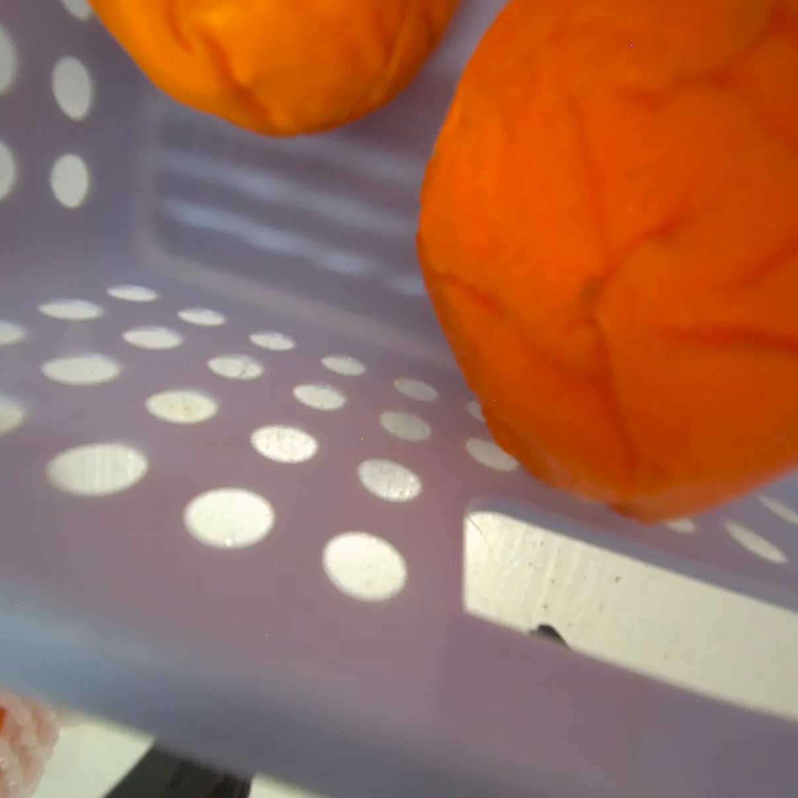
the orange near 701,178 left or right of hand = right
